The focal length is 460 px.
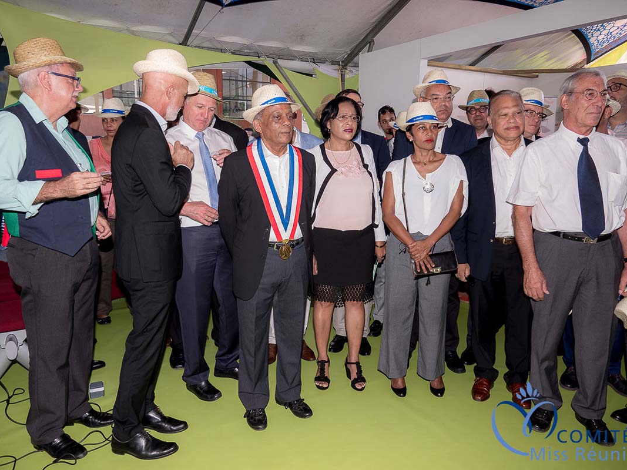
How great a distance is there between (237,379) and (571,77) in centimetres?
285

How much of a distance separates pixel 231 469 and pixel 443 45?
14.4 feet

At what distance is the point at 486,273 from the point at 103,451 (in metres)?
2.52

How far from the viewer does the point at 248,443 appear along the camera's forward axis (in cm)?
259

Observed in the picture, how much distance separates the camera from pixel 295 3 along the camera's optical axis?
7386 mm

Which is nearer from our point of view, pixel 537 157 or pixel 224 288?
pixel 537 157

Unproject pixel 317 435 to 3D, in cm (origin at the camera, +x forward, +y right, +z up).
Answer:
(267, 2, -116)

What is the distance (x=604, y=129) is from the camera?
3.53 m

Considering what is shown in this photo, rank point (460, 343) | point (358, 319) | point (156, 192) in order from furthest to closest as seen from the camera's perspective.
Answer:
point (460, 343), point (358, 319), point (156, 192)

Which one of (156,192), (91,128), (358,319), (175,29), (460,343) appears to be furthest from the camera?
(91,128)

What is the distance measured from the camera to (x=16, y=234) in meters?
2.17

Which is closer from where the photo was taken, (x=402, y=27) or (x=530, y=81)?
(x=530, y=81)

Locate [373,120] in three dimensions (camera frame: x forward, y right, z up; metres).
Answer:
(5.80, 0.75, 1.43)

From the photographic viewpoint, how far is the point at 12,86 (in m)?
4.52

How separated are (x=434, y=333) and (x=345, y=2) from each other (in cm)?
641

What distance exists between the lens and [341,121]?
2938mm

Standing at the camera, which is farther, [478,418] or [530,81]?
[530,81]

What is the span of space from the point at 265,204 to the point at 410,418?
159 cm

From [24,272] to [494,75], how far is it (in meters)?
5.51

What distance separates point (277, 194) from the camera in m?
2.59

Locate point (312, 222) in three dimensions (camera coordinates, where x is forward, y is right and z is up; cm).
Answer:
(300, -1, 8)

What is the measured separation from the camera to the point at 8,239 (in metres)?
2.23

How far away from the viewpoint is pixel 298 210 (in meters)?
2.65
